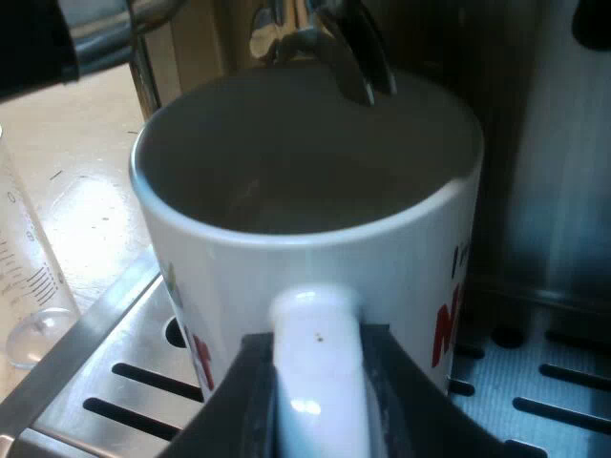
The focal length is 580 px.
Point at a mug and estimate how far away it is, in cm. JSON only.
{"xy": [308, 214], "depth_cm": 17.7}
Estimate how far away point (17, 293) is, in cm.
25.6
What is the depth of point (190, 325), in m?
0.140
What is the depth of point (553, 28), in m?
0.150
